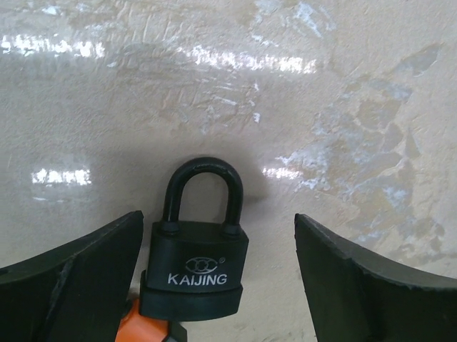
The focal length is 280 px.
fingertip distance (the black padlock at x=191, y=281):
0.035m
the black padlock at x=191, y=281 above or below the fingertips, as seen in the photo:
below
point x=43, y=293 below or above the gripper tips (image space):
below
